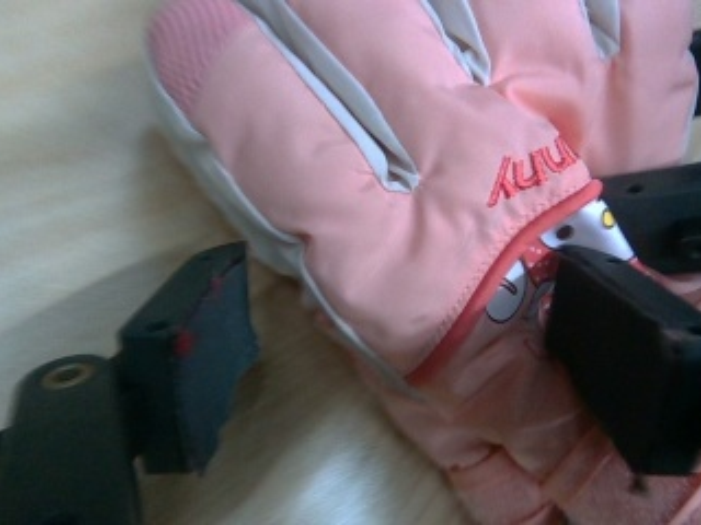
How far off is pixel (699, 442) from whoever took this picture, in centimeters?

About 6.5 cm.

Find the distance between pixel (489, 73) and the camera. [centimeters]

About 9.8 cm.

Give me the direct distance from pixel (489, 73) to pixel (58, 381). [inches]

3.7 in or so.

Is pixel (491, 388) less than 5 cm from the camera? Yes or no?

no

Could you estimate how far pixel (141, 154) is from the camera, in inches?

Looks like 4.7 in.

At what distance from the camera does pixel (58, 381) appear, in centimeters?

6.2 cm.

